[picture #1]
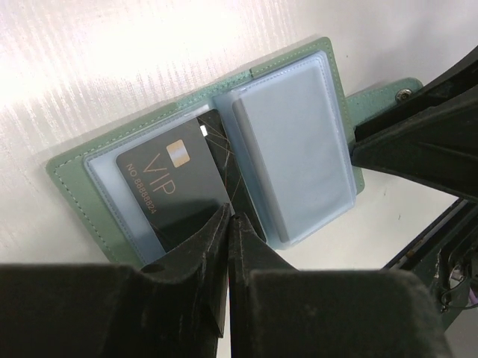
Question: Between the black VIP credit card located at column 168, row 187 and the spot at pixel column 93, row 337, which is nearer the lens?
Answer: the spot at pixel column 93, row 337

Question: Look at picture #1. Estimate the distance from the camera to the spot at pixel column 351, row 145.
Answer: 19.1 cm

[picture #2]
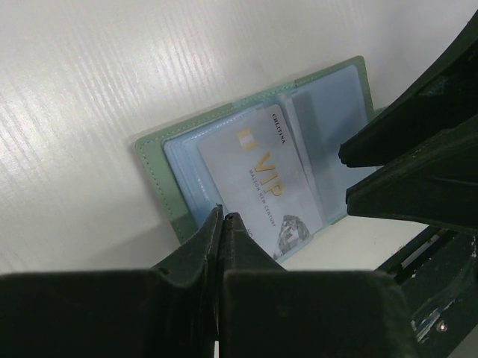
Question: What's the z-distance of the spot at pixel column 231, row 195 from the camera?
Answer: 16.7 cm

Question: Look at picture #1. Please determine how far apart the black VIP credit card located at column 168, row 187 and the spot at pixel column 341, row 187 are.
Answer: 10.7 cm

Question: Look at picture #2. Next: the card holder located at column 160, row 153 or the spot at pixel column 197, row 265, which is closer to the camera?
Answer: the spot at pixel column 197, row 265

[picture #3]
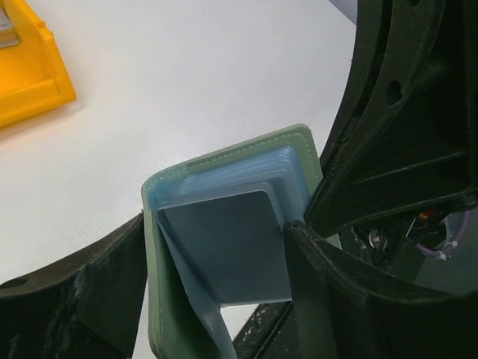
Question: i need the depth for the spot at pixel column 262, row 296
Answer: 17.2 cm

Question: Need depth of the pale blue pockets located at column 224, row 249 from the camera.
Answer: 15.3 cm

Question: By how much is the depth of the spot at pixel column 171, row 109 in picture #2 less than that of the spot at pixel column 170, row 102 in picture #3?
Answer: 27.3 cm

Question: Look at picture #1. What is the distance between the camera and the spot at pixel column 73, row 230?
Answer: 12.2 cm

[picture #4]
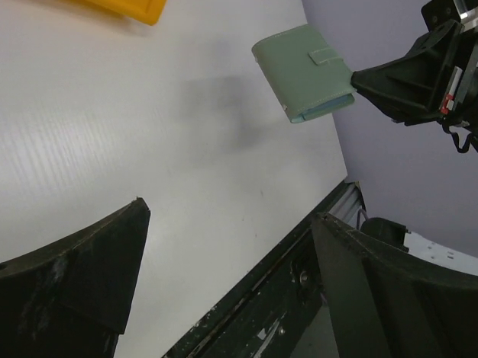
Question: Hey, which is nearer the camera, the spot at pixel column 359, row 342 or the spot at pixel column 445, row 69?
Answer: the spot at pixel column 359, row 342

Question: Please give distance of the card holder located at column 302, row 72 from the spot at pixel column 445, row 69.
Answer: 13.9 cm

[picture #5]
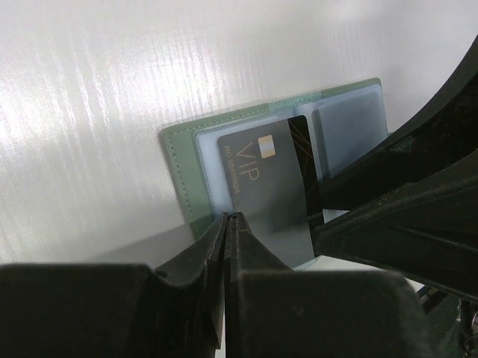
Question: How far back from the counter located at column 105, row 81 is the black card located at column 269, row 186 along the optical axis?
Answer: 3.7 cm

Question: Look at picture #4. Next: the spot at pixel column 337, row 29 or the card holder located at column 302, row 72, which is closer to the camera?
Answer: the card holder located at column 302, row 72

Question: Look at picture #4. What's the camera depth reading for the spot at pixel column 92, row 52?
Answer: 27.9 cm

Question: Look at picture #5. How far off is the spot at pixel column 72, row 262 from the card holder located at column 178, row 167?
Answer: 6.1 cm

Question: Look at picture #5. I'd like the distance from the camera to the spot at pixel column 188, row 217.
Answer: 14.6 cm

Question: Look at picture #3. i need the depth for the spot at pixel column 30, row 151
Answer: 34.5 cm

